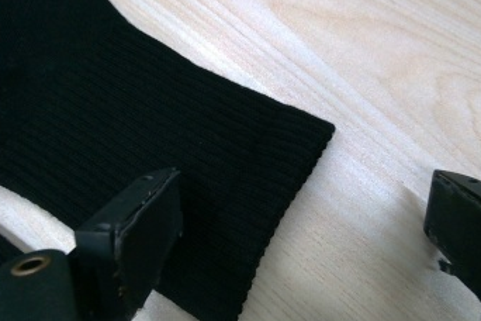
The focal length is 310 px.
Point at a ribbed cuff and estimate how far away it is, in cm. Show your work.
Pixel: (120, 103)
Edges: (25, 101), (275, 228)
Apparent span = sqrt((275 - 25)**2 + (228 - 101)**2) = 280 px
Actual span ~ 9.5 cm
Depth = focal length * actual span / apparent span = 310 * 9.5 / 280 = 10.5 cm
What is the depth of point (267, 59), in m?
0.125
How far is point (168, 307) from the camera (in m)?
0.087
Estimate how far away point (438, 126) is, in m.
0.116
